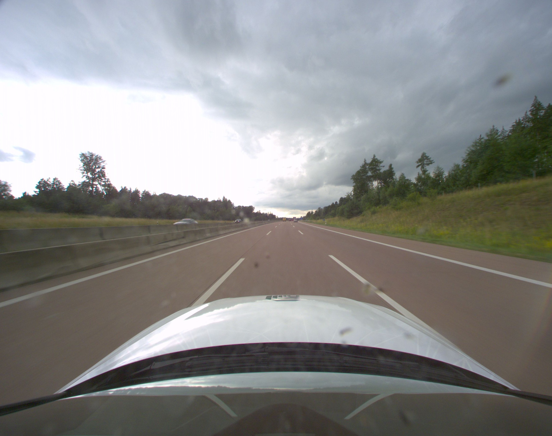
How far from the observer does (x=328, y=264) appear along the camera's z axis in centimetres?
671

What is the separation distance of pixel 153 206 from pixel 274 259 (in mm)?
83815

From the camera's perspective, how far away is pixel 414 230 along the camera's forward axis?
18.6 metres

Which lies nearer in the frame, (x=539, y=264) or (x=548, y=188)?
(x=539, y=264)

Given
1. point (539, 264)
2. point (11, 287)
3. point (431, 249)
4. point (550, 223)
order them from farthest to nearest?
point (550, 223)
point (431, 249)
point (539, 264)
point (11, 287)

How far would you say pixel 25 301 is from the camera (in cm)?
395

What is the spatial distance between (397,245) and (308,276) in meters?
7.85

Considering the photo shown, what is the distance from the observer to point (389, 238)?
1459 cm

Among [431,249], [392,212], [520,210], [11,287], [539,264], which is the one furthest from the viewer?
[392,212]

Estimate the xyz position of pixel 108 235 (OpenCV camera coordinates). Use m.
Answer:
(-8.50, 0.94, 10.23)

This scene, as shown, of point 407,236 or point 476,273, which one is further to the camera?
point 407,236

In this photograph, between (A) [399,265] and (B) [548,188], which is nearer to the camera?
(A) [399,265]

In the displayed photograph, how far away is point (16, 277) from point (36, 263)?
1.79 ft

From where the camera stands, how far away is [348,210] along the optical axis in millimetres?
45217

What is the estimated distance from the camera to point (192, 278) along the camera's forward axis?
535 centimetres

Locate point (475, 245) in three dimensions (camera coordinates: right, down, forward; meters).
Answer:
(9.41, 1.38, 9.95)

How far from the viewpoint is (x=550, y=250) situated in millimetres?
8670

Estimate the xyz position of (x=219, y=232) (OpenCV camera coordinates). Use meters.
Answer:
(-5.94, 1.52, 20.44)

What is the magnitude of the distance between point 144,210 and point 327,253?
266 feet

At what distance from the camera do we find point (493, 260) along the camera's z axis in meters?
7.10

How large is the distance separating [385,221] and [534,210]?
15348 mm

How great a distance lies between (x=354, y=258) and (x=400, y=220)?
21.2 m

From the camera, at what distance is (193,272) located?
6034mm
